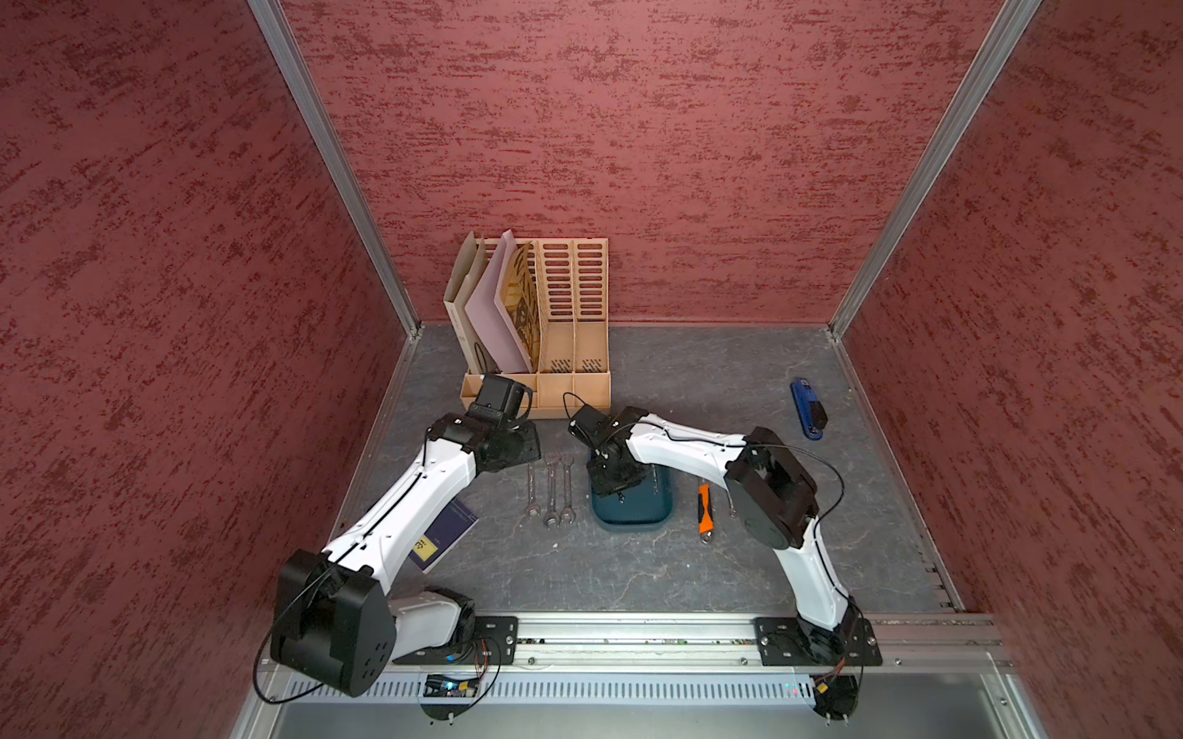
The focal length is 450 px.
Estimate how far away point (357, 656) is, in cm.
40.0
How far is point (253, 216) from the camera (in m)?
0.704
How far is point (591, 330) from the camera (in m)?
1.242
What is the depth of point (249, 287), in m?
0.699
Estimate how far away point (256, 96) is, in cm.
71.3
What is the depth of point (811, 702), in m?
0.710
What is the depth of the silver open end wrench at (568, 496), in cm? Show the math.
Endpoints: (568, 468), (568, 523)
Actual span ≈ 11.2 cm
Apparent span = 523 − 468 = 55 px
Depth = focal length × actual span / apparent span = 450 × 11.2 / 55 = 91.6 cm
